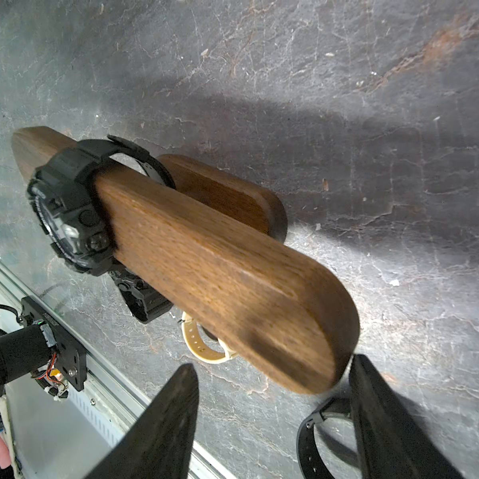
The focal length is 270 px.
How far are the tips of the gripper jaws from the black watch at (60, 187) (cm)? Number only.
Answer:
12.8
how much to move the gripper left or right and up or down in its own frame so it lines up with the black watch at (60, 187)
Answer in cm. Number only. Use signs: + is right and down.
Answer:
[-10.1, -4.8]
